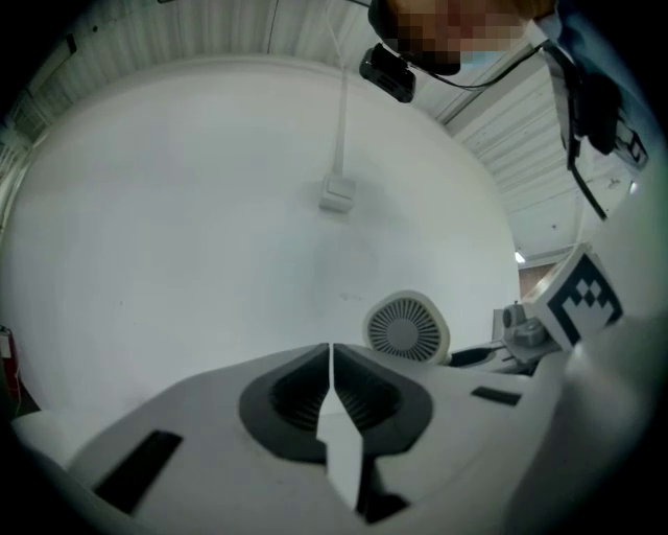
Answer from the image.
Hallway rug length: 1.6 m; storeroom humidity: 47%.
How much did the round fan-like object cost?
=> Can't tell from the photo.
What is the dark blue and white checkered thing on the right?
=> It looks like a square visual marker, the kind used for tracking.
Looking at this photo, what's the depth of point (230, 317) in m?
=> 0.283 m.
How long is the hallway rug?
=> 1.6 m
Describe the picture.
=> A fisheye view past a gripper's jaws shows a mostly bare white wall with a small box on it, a round slatted object below, and a person with a blurred face at the top right.
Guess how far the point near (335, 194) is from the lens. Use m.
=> 0.355 m.
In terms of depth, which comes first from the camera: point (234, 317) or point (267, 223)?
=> Point (234, 317).
